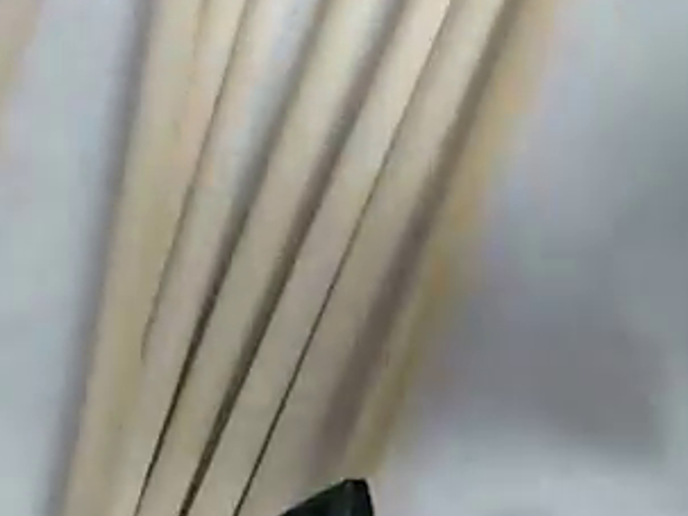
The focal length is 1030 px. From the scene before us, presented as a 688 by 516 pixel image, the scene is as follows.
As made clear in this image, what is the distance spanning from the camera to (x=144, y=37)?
15.3 cm

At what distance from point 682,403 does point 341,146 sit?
0.06m

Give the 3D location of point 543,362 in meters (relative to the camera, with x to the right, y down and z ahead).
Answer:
(0.029, 0.015, 0.150)

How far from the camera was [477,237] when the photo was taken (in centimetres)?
15.0

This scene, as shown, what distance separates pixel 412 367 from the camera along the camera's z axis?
0.498 feet

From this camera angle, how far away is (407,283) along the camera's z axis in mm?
152

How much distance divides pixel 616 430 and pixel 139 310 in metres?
0.07

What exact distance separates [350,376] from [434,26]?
0.05 m

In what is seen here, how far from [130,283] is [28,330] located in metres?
0.02

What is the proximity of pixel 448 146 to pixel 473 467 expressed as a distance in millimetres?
47

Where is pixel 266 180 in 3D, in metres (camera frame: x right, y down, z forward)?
(-0.011, -0.011, 0.153)

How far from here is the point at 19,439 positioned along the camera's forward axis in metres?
0.16

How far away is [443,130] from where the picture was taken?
0.491 feet

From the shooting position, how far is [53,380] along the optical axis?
15.8 centimetres

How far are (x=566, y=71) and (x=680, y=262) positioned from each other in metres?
0.03

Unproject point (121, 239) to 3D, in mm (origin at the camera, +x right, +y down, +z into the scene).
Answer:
(-33, -3, 154)

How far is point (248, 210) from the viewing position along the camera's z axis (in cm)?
15.4

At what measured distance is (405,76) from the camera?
149mm
